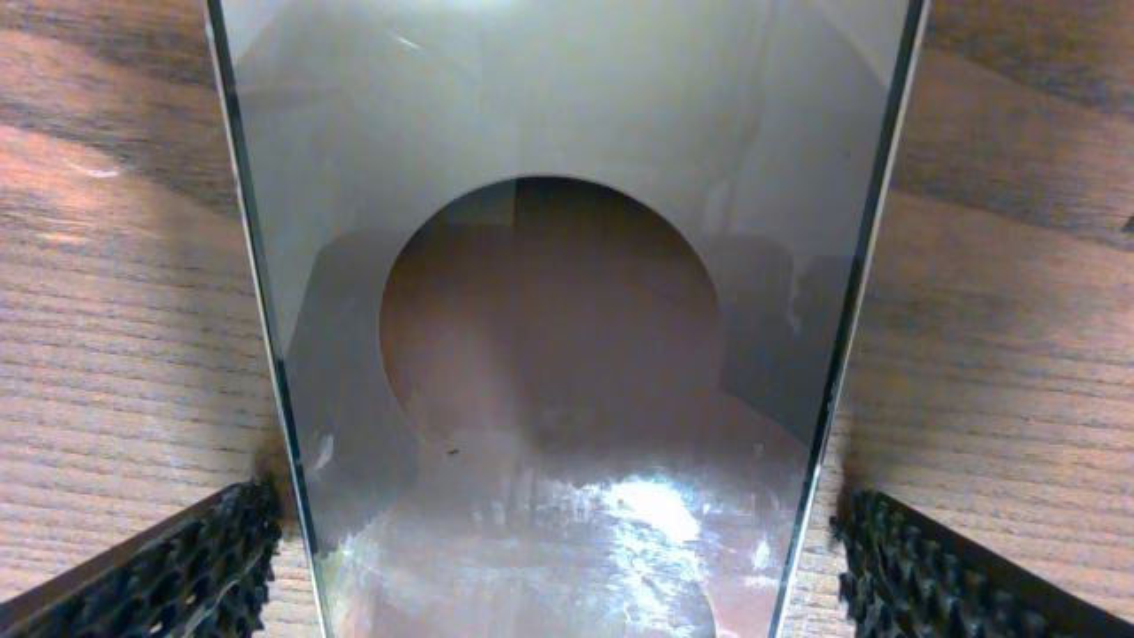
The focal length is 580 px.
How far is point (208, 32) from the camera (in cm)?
7.0
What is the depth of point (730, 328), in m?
0.082
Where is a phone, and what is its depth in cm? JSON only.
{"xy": [560, 183], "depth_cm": 7.5}
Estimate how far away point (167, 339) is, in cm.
8.6
